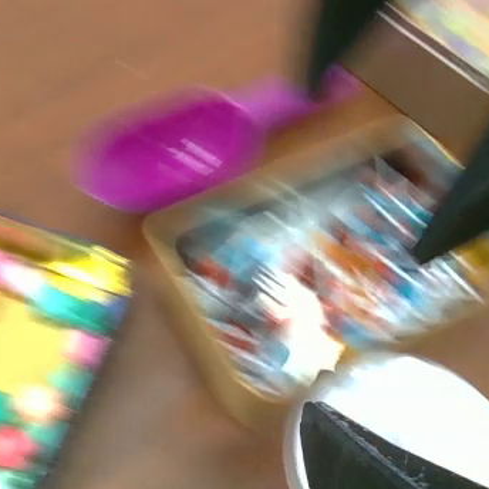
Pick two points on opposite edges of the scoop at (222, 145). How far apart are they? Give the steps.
True span ≈ 6.0 cm
Edges: (201, 90), (235, 176)
Span in pixels = √((235 - 201)² + (176 - 90)²) = 92 px
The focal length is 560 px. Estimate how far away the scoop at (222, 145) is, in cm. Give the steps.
Depth = focal length × true span / span in pixels = 560 × 6.0 / 92 = 36.5 cm
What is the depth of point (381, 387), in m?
0.22
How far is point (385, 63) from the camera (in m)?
0.41
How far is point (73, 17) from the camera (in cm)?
46.2
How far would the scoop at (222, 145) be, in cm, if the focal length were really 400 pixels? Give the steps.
Depth = focal length × true span / span in pixels = 400 × 6.0 / 92 = 26.1 cm
